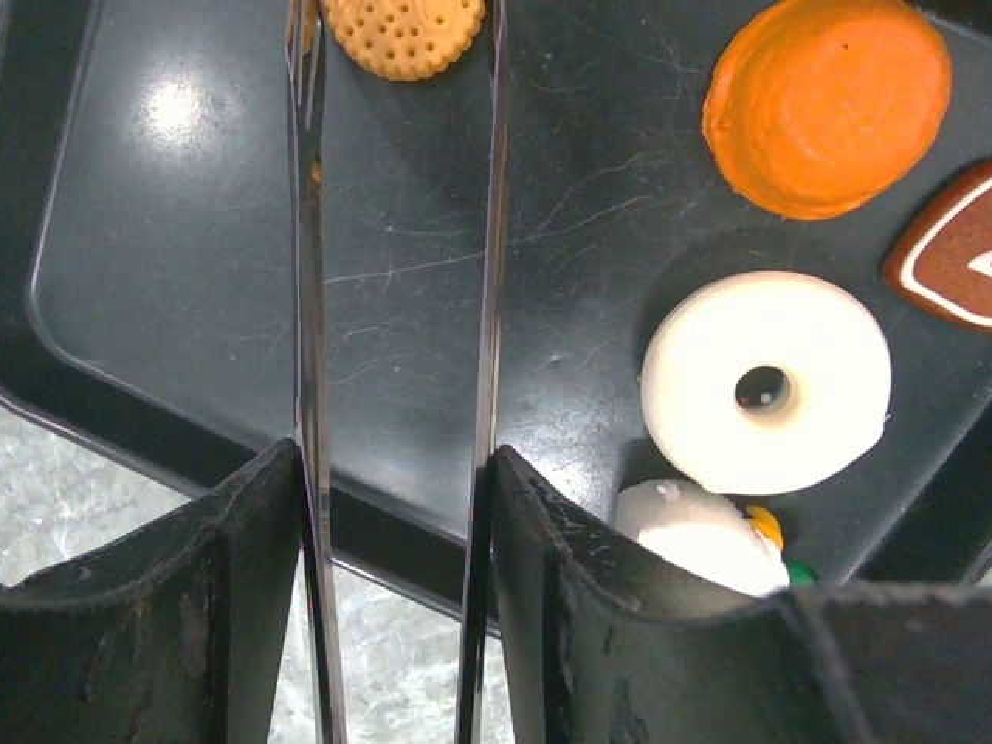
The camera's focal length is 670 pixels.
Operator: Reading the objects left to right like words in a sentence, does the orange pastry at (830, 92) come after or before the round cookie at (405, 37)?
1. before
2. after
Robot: 2. after
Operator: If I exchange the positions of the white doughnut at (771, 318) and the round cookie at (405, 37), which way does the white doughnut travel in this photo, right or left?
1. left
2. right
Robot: 1. left
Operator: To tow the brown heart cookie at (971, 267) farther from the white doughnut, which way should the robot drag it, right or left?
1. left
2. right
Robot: 2. right
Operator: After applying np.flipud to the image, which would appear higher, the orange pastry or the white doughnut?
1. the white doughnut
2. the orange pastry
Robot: 1. the white doughnut
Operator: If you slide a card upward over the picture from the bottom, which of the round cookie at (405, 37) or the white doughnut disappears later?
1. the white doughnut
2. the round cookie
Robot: 2. the round cookie
